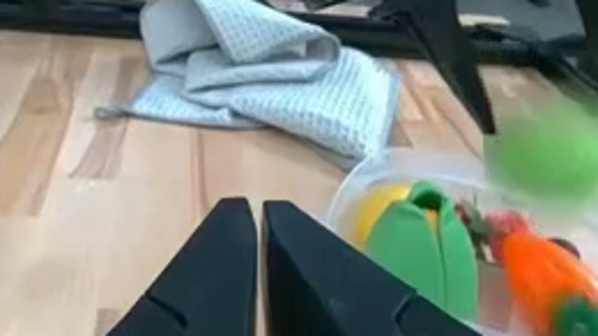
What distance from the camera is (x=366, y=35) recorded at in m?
0.789

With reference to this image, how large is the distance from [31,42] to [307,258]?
0.654 m

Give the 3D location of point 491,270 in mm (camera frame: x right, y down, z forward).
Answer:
(107, 57, 449)

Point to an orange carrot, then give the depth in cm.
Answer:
(548, 277), 39.5 cm

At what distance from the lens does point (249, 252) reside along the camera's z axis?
8.7 cm

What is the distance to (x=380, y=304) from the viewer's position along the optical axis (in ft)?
0.252

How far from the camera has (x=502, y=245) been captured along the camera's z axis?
0.429 metres

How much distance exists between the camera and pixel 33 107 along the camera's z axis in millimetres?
559

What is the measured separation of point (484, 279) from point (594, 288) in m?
0.064

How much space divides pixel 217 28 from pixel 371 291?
554mm

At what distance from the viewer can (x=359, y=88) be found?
2.013 ft

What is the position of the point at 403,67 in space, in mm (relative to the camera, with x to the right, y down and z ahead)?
(100, -99, 751)

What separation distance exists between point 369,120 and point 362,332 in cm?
51.2

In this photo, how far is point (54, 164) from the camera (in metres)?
0.486

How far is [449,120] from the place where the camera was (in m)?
0.647
